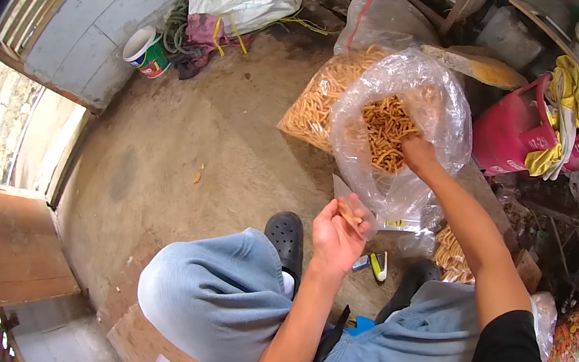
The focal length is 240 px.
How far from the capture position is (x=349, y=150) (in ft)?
1.55

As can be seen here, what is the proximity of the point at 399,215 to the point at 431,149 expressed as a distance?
178mm

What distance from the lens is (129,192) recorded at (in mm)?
840

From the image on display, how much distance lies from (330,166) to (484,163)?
54.6 centimetres

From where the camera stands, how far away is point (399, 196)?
55.2 cm

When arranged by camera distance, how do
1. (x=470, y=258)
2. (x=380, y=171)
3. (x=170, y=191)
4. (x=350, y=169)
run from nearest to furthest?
(x=470, y=258), (x=350, y=169), (x=380, y=171), (x=170, y=191)

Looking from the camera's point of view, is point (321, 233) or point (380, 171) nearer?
point (321, 233)

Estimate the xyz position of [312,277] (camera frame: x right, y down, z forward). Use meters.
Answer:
(0.031, 0.141, 0.325)

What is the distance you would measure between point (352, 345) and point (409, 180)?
434 millimetres

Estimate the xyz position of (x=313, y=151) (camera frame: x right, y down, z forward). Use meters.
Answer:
(0.072, -0.089, 0.706)

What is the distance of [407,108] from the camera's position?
52.5 centimetres

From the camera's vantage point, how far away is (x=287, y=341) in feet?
0.96

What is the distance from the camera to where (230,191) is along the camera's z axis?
29.52 inches

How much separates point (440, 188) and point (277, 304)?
349 mm

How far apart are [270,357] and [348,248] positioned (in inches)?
8.32

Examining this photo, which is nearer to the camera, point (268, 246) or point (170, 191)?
point (268, 246)

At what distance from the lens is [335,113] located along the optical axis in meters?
0.46

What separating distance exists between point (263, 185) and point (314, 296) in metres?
0.46

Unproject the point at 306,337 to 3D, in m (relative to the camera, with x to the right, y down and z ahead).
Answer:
(0.019, 0.233, 0.298)

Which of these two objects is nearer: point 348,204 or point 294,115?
point 348,204

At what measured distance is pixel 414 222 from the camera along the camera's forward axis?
62.1 cm

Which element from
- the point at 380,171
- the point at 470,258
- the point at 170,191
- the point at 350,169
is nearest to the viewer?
the point at 470,258

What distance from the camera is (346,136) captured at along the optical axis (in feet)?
1.71
